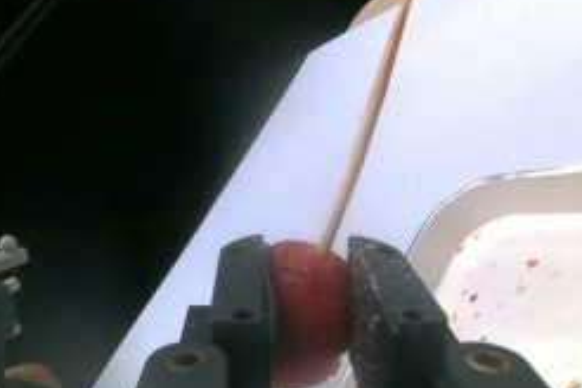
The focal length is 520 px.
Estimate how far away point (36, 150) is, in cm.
106.3
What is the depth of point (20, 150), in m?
1.052
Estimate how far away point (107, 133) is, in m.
1.110
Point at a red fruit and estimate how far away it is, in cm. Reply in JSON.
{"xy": [311, 280], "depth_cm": 9.4}
